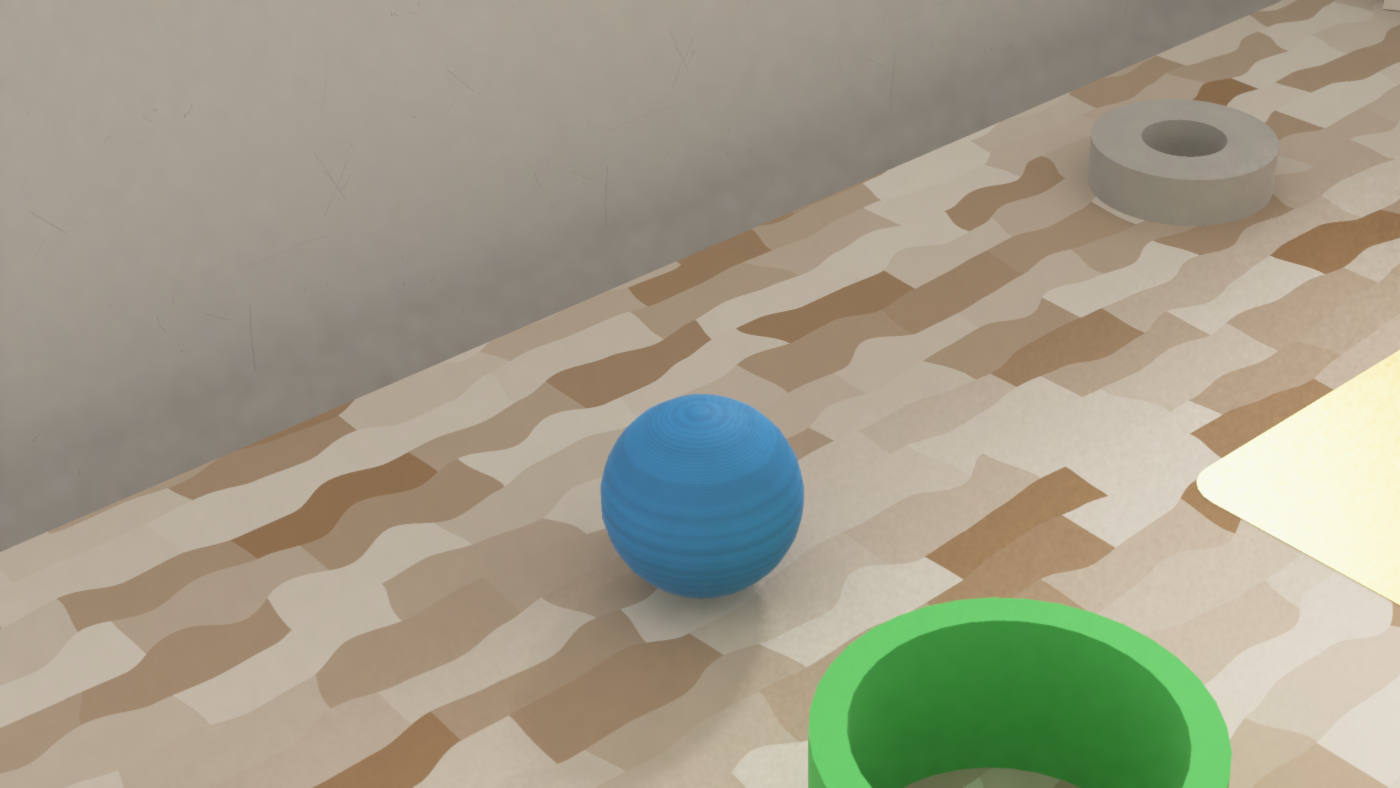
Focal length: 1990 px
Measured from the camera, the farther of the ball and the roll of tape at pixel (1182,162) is the roll of tape.
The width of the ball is 2 in.
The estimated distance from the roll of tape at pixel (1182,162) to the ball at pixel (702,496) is 12 in.
